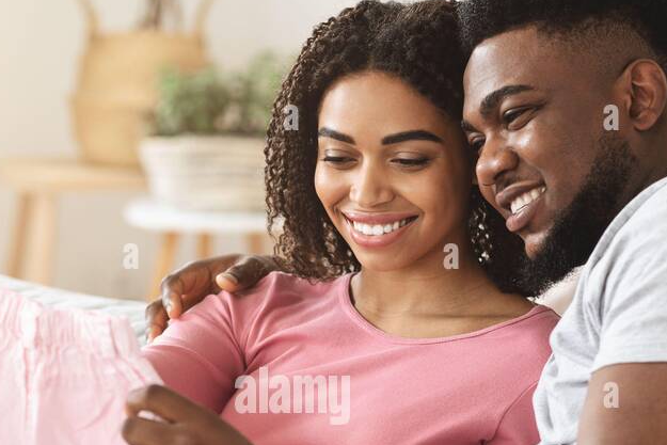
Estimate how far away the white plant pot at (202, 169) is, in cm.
390.4
